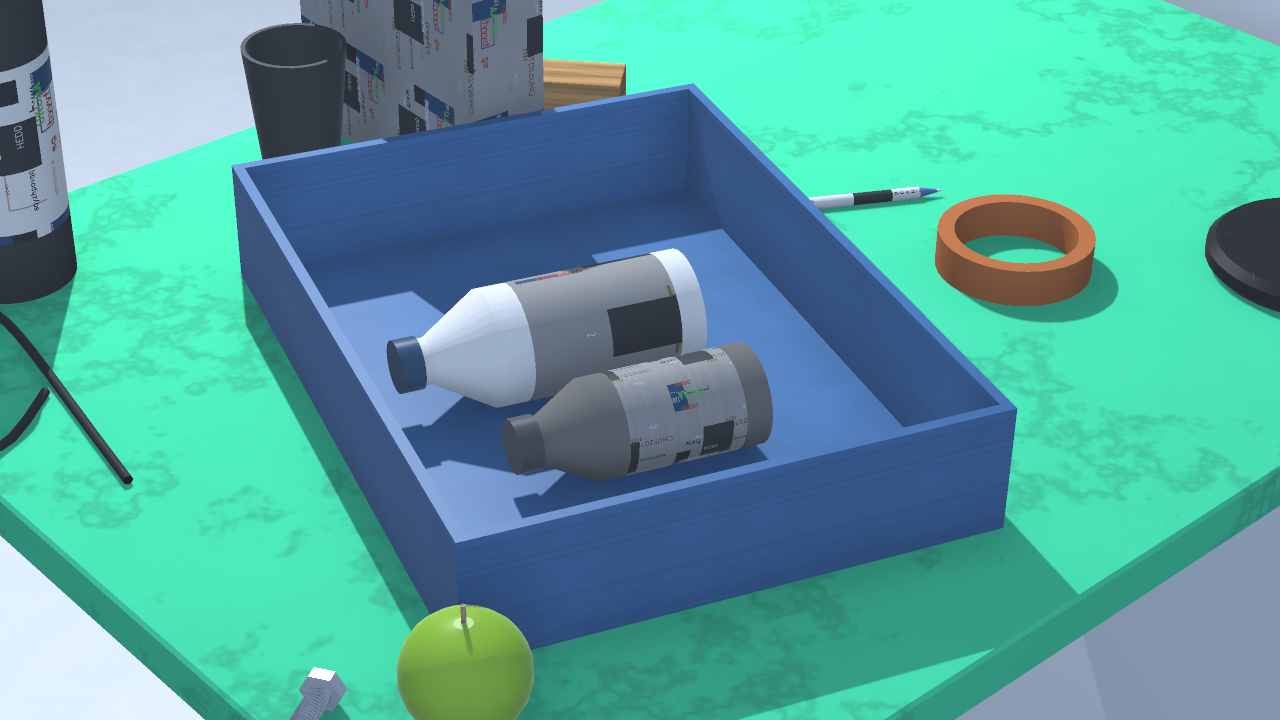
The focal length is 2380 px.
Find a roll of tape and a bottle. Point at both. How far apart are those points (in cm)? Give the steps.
Roll of tape: pixel (1011, 275), depth ≈ 142.3 cm
Bottle: pixel (556, 330), depth ≈ 129.6 cm
Offset in the image plane ≈ 26.9 cm
Depth offset = 142.3 - 129.6 = 12.7 cm
Straight-line distance = √(offset in the image plane² + depth offset²) = √(26.9² + 12.7²) = 29.7 cm
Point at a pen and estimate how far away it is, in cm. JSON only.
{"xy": [871, 197], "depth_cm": 153.3}
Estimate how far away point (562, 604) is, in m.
1.149
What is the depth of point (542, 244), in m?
1.482
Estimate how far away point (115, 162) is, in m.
3.370
